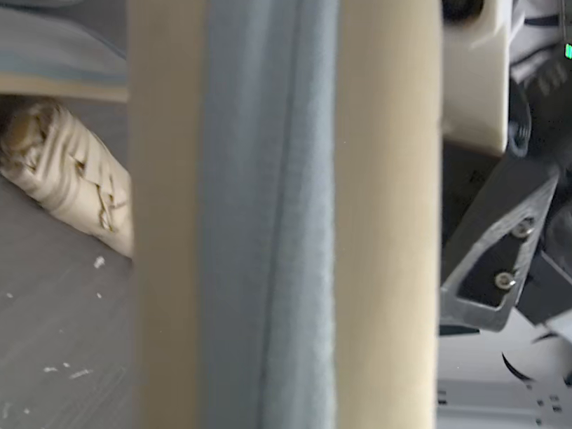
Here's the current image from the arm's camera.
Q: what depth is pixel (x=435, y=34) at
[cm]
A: 6.3 cm
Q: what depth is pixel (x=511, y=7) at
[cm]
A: 17.9 cm
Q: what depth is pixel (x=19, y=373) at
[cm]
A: 25.8 cm
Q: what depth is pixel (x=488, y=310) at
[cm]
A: 19.4 cm
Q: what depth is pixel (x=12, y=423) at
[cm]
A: 25.0 cm
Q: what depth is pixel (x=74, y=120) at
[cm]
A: 27.8 cm
